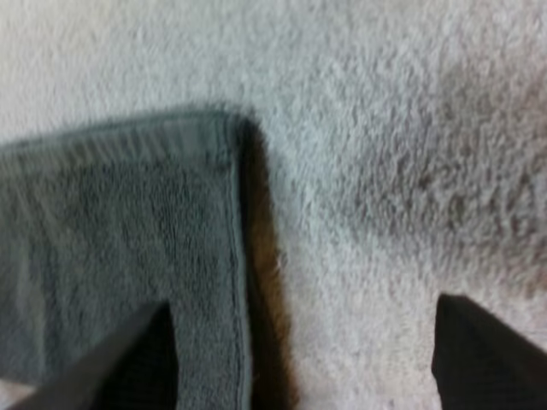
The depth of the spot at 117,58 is 10 inches.
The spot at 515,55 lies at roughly 6 inches from the camera.
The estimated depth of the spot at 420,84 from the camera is 6 inches.
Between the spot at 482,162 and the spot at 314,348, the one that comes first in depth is the spot at 482,162.
